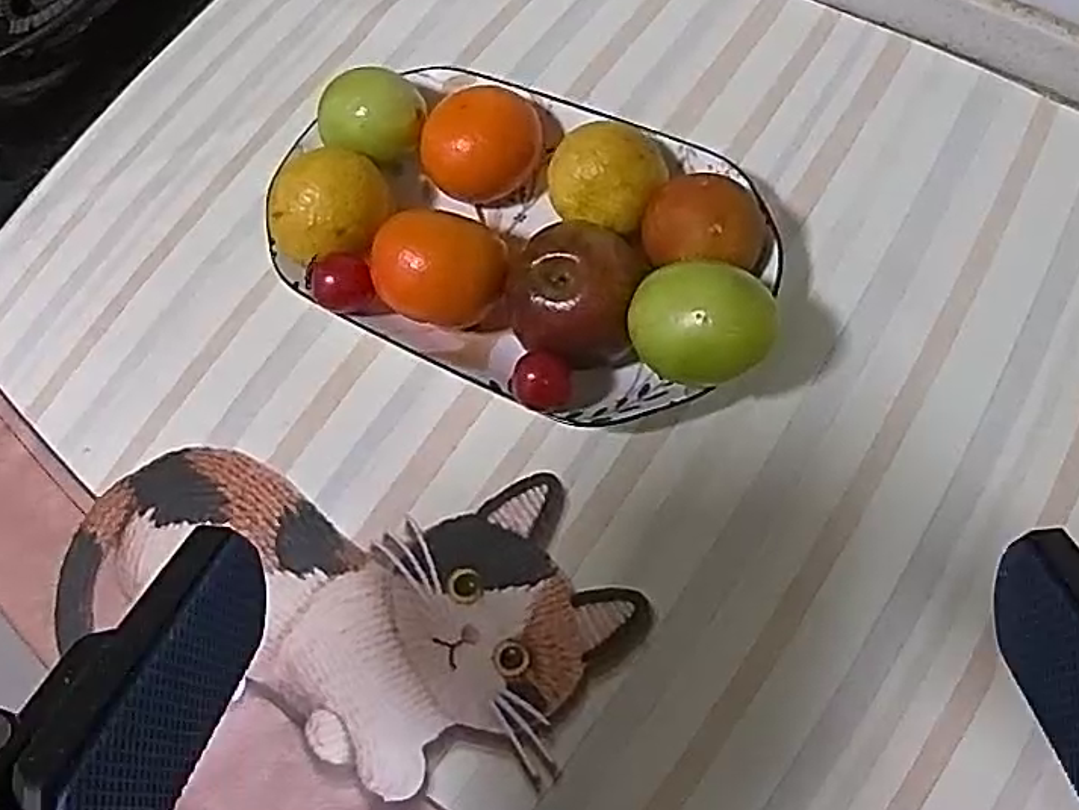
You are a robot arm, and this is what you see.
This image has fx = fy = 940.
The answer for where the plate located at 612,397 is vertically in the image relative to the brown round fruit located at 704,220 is down.
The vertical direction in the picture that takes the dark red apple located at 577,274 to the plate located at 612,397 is down.
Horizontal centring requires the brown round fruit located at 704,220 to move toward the left.
